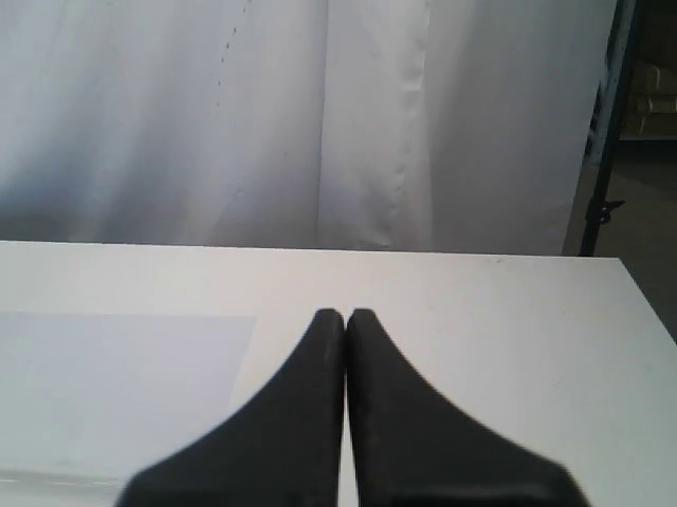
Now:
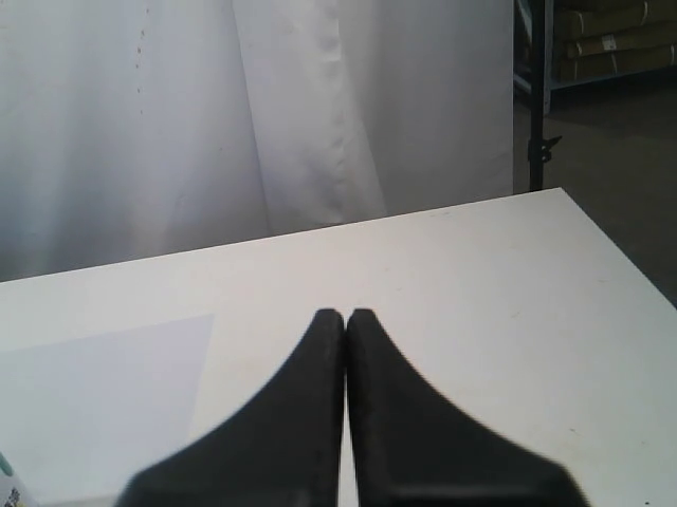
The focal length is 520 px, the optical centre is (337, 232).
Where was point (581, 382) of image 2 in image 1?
[615, 473]
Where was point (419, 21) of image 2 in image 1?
[504, 64]
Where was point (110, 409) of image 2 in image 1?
[146, 397]
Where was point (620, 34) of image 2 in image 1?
out of view
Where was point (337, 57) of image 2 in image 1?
[418, 87]
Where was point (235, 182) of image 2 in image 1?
[292, 188]
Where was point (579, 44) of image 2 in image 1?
[650, 100]
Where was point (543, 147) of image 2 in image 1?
[603, 208]
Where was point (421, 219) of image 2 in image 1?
[472, 263]
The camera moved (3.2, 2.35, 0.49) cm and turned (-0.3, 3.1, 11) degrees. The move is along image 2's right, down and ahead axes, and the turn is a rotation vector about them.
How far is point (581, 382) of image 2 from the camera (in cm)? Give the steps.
Same point in image 1: (615, 473)
Lens distortion: small
Corrected for the turn = (615, 473) rotated by (0.3, -3.1, -11) degrees = (618, 410)
Disparity in x = 618 - 581 = 37 px
Pixels from centre = 618 - 337 = 281 px
Depth = (focal length × move right - pixels from centre × move ahead) / disparity = (520 × 3.2 - 281 × 0.49) / 37 = (1664 - 137.69) / 37 = 1526.31 / 37 = 41.3 cm
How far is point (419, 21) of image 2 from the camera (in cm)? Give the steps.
Same point in image 1: (504, 64)
Lens distortion: small
Corrected for the turn = (504, 64) rotated by (0.3, -3.1, -11) degrees = (439, 38)
Disparity in x = 439 - 419 = 20 px
Pixels from centre = 439 - 337 = 102 px
Depth = (focal length × move right - pixels from centre × move ahead) / disparity = (520 × 3.2 - 102 × 0.49) / 20 = (1664 - 49.98) / 20 = 1614.02 / 20 = 80.7 cm
